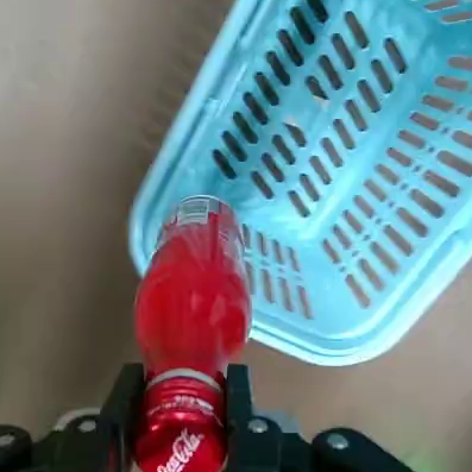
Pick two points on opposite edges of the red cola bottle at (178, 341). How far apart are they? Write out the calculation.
Physical span ≈ 3.9 cm
Endpoints: (138, 341), (246, 341)
Span in the image = 246 − 138 = 108 px
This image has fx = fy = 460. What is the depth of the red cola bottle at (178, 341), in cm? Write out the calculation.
Depth = focal length × physical span / span in the image = 460 × 3.9 / 108 = 16.6 cm
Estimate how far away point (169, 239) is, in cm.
20.4
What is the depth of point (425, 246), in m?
0.363
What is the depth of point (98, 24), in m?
0.433
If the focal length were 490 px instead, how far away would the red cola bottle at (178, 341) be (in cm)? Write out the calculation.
Depth = focal length × physical span / span in the image = 490 × 3.9 / 108 = 17.7 cm
